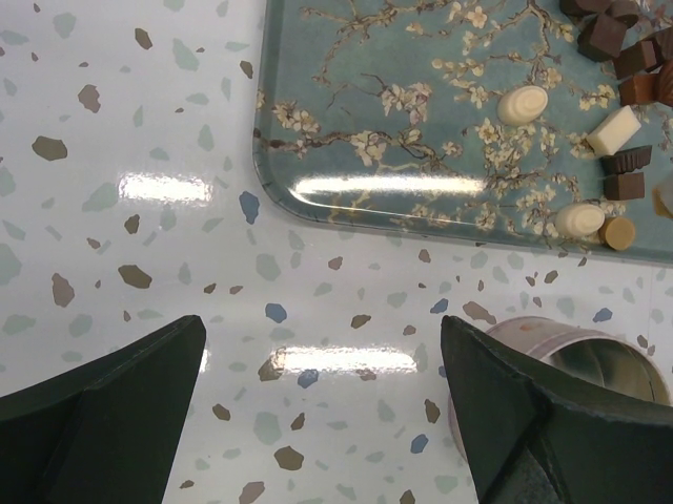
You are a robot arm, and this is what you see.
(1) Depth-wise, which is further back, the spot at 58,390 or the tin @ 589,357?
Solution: the tin @ 589,357
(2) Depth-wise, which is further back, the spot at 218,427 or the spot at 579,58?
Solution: the spot at 579,58
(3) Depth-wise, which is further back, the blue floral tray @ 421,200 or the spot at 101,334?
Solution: the blue floral tray @ 421,200
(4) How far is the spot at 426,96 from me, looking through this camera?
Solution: approx. 0.29 meters
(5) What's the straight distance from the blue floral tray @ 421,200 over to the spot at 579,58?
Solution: approx. 0.18 meters
